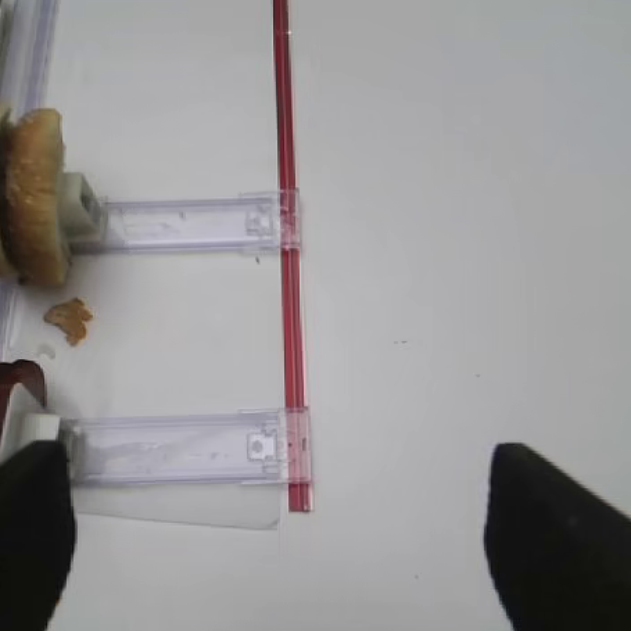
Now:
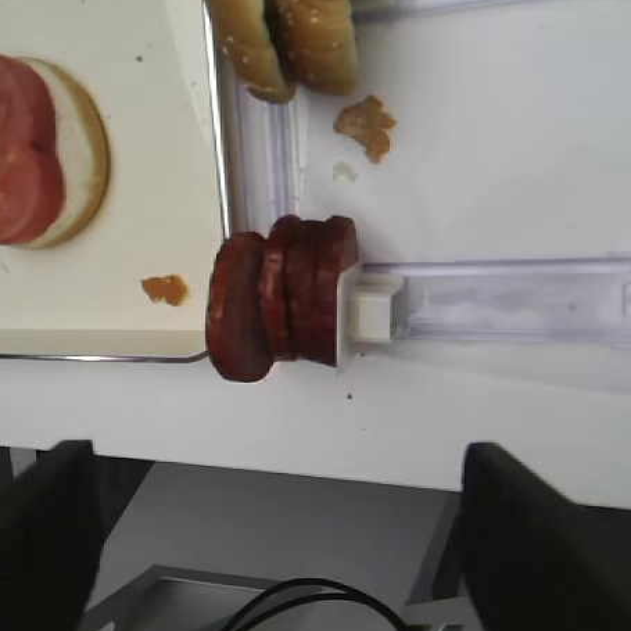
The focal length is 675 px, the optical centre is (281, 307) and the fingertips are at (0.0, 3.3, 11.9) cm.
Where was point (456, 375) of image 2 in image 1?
[118, 520]
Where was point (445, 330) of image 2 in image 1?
[112, 478]
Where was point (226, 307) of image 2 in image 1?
out of view
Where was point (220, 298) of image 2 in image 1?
out of view
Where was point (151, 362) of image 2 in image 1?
out of view
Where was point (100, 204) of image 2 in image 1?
out of view
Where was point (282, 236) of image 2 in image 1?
out of view
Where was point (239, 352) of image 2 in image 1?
out of view
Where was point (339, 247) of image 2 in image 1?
[20, 371]
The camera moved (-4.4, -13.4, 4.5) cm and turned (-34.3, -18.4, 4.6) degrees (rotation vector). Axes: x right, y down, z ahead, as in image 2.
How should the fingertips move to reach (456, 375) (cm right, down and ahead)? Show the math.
Same point in image 1: (118, 520)
Lens distortion: small
Without the rotation = (118, 520) rotated by (34.3, 18.4, -4.6) degrees = (345, 103)
Disparity in y = 103 − 375 = -272 px
Pixels from centre = 103 − 307 = -204 px
Depth = (focal length × move down − pixels from centre × move ahead) / disparity = (675 × (-13.4) − (-204) × 4.5) / (-272) = (-9045 − (-918)) / (-272) = -8127 / (-272) = 29.9 cm
Right of the camera = (x − centre x) × depth / focal length = (456 − 281) × 29.9 / 675 = 7.8 cm
Down from the camera = (y − centre y) × depth / focal length = (375 − 307) × 29.9 / 675 = 3.0 cm
Offset = (right, down, depth) − fingertips = (7.8, 3.0, 29.9) − (0.0, 3.3, 11.9) = (7.8, -0.3, 18.0) cm
Is that point where the fingertips would close? no
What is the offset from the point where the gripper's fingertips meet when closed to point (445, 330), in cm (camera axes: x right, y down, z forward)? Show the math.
Same point in image 1: (112, 478)
Lens distortion: small
Without the rotation = (112, 478) rotated by (34.3, 18.4, -4.6) degrees = (334, 62)
Disparity in y = 62 − 330 = -268 px
Pixels from centre = 62 − 307 = -245 px
Depth = (focal length × move down − pixels from centre × move ahead) / disparity = (675 × (-13.4) − (-245) × 4.5) / (-268) = (-9045 − (-1102.5)) / (-268) = -7942.5 / (-268) = 29.6 cm
Right of the camera = (x − centre x) × depth / focal length = (445 − 281) × 29.6 / 675 = 7.2 cm
Down from the camera = (y − centre y) × depth / focal length = (330 − 307) × 29.6 / 675 = 1.0 cm
Offset = (right, down, depth) − fingertips = (7.2, 1.0, 29.6) − (0.0, 3.3, 11.9) = (7.2, -2.3, 17.7) cm
Is that point where the fingertips would close? no
